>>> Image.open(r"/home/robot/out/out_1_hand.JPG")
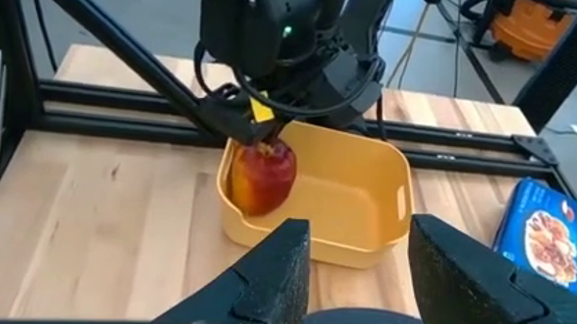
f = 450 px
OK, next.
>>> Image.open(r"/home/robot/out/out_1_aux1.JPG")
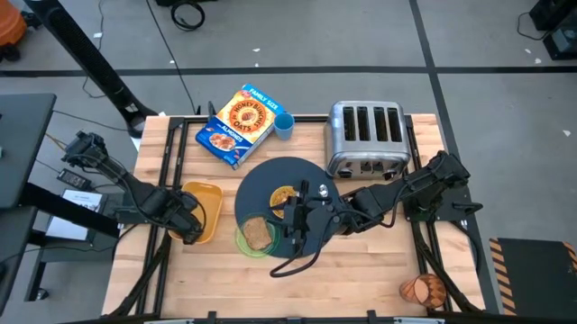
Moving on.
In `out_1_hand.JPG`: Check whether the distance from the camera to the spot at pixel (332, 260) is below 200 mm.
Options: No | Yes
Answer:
No
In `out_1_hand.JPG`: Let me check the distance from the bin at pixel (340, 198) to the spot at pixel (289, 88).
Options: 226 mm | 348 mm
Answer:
226 mm
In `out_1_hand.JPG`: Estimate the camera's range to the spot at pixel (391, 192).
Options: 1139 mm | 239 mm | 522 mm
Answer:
522 mm
